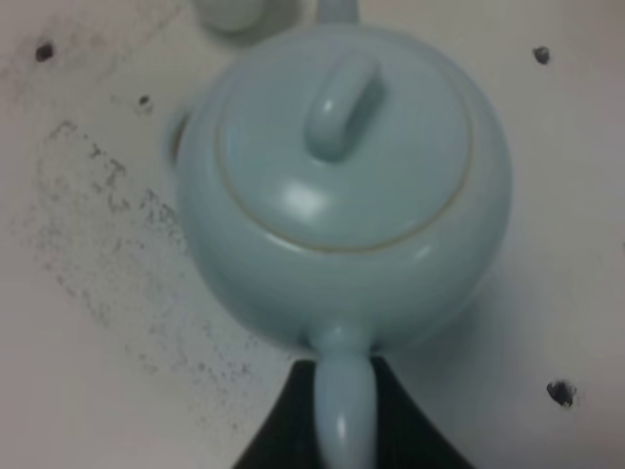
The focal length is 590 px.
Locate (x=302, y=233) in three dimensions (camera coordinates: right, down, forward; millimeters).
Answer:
(-2, -1, 108)

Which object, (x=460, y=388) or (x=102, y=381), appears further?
(x=460, y=388)

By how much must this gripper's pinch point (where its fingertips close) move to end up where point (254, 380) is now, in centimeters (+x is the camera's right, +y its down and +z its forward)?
(-2.8, 2.8, 12.4)

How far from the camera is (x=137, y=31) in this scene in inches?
13.03

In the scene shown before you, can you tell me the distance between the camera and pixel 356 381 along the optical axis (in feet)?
0.310

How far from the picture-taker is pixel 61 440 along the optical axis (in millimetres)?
88

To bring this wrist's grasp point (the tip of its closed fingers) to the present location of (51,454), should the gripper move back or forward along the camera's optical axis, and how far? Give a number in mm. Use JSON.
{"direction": "back", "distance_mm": 34}

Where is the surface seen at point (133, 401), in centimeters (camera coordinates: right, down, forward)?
(-7.3, 6.7, 24.3)

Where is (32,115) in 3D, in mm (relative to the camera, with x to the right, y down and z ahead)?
(-146, -64, 311)

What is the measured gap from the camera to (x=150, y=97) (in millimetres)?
311

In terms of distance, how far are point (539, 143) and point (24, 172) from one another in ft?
0.827

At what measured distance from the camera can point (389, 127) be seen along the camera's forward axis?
0.374ft

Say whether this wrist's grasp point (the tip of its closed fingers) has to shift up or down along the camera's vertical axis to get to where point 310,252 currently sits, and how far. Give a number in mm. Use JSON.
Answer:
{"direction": "up", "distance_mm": 28}

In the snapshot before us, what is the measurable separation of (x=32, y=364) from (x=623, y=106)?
0.297 metres

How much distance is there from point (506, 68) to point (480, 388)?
0.529ft

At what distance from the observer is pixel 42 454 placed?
3.33 inches

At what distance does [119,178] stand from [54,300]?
0.066 meters

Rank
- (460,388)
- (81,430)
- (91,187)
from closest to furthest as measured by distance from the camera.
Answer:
1. (81,430)
2. (460,388)
3. (91,187)

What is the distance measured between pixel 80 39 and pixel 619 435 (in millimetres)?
330

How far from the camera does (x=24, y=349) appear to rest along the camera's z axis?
257mm

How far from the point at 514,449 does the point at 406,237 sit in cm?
15.8

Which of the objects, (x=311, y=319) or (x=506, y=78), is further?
(x=506, y=78)

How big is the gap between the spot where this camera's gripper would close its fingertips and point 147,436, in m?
0.145

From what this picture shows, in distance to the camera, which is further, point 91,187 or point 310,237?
point 91,187

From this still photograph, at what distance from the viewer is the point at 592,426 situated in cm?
10.0

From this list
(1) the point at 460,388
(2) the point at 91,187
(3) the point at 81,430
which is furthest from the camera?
(2) the point at 91,187

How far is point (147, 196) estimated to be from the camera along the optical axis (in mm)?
286
